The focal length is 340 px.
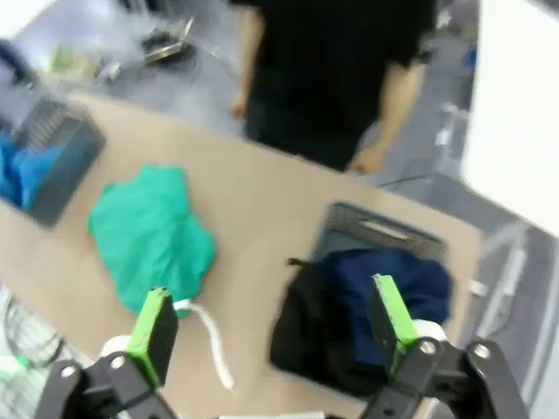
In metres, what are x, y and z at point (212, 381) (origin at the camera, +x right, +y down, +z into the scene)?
(-0.126, 0.321, 0.584)

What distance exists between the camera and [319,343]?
477 mm

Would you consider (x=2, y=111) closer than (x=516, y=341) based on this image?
No

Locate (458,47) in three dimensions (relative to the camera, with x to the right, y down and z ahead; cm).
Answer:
(133.9, -121.4, 215.1)

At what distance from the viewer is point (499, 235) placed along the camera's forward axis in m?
1.01

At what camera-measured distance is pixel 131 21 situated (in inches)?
92.82

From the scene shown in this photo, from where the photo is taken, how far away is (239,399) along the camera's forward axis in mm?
570

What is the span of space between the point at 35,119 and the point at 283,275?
0.76 m

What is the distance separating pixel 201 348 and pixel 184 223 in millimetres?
243

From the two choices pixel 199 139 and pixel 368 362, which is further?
pixel 199 139

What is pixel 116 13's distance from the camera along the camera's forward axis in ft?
7.71

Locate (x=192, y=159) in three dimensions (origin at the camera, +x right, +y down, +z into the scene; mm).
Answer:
(-200, -115, 774)

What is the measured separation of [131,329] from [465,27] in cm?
300.7

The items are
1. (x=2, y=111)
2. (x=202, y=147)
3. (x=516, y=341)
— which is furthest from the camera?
(x=2, y=111)

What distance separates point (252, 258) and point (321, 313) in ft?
0.79

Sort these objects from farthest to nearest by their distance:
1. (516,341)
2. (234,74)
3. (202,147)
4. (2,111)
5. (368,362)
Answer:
(2,111)
(234,74)
(516,341)
(202,147)
(368,362)

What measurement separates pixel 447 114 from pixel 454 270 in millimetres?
1578

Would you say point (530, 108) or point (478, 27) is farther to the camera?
point (478, 27)

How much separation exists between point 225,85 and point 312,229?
158.8 centimetres

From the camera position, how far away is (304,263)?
1.747 ft

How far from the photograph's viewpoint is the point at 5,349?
0.70 metres

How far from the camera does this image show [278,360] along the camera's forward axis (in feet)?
1.54

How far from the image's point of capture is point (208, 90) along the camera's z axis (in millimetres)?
2005
